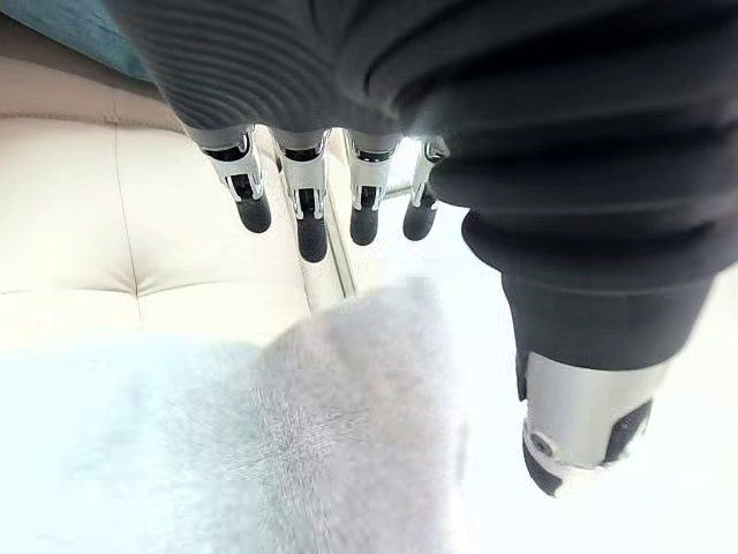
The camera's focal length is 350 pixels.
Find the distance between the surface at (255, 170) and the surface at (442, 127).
around 9.8 cm
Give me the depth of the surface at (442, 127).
around 6.1 cm
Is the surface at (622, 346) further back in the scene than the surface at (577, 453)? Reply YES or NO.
NO
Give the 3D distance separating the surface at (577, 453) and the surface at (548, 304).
around 4.7 cm
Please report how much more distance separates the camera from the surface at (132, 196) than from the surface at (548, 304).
around 44.2 cm
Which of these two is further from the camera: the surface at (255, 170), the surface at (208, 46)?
the surface at (255, 170)
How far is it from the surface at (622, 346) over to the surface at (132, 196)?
around 61.7 cm
